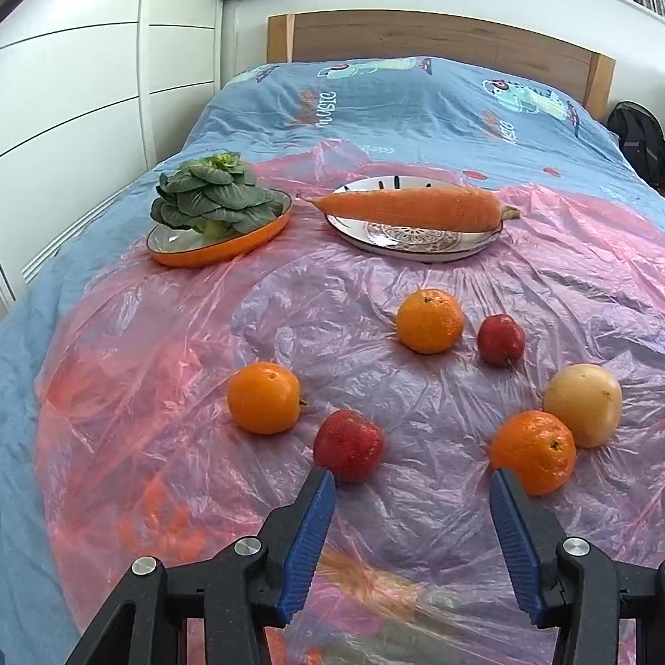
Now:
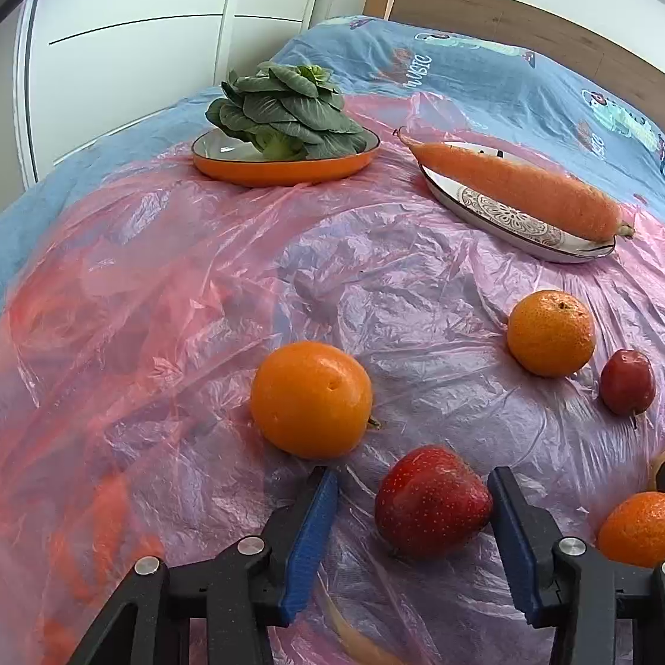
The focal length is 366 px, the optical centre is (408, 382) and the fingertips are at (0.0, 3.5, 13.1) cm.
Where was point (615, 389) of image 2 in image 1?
[489, 347]
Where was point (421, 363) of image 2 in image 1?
[333, 366]
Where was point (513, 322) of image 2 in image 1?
[398, 321]
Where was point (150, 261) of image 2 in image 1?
[144, 343]
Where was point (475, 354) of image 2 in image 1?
[372, 351]
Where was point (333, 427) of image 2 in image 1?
[278, 410]
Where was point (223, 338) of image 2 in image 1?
[205, 381]
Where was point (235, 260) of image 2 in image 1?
[201, 329]
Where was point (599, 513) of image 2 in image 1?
[486, 438]
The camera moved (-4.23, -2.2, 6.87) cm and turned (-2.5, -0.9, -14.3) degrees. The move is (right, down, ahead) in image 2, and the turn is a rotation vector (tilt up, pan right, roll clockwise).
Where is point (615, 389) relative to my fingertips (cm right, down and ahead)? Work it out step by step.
Same point in image 1: (489, 347)
Lens distortion: too large to triangulate
Depth ~ 15.9 cm
Right of the camera ~ 10.2 cm
Down from the camera ~ 0.4 cm
From the fingertips = (right, down, depth) - fingertips = (10.2, 0.4, 15.9) - (0.0, 3.5, 13.1) = (10.2, -3.1, 2.8) cm
Between the fingers? no
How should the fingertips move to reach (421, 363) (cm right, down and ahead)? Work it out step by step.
Same point in image 1: (333, 366)
Lens distortion: small
With the camera's turn undone = (333, 366) rotated by (2.5, 0.9, 14.3) degrees = (347, 333)
Disparity in x = 347 - 421 = -74 px
Pixels from centre = 347 - 408 = -61 px
Depth = (focal length * move right - pixels from centre * move ahead) / disparity = (366 * (-4.23) - (-61) * 6.87) / (-74) = (-1548.18 - (-419.07)) / (-74) = -1129.11 / (-74) = 15.3 cm
Right of the camera = (x - centre x) * depth / focal length = (421 - 408) * 15.3 / 366 = 0.5 cm
Down from the camera = (y - centre y) * depth / focal length = (363 - 382) * 15.3 / 366 = -0.8 cm
From the fingertips = (right, down, depth) - fingertips = (0.5, -0.8, 15.3) - (0.0, 3.5, 13.1) = (0.5, -4.3, 2.2) cm
Between the fingers? no
